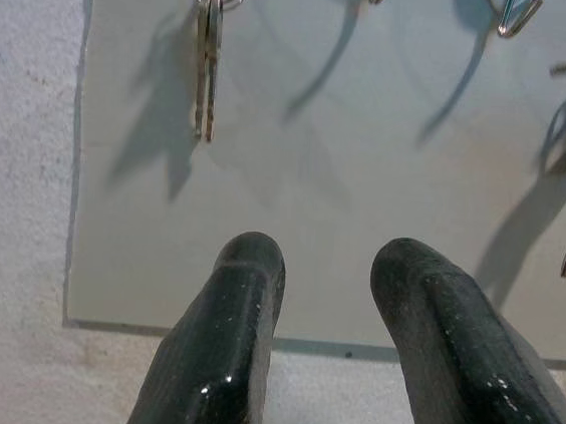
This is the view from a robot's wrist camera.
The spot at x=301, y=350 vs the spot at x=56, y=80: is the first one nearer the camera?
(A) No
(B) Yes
(A) No
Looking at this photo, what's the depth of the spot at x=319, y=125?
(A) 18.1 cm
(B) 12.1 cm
(A) 18.1 cm
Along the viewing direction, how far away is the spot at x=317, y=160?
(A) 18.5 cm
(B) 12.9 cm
(A) 18.5 cm
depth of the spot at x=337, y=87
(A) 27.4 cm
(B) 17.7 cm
(B) 17.7 cm
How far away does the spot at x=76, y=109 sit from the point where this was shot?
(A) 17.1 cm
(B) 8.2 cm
(A) 17.1 cm
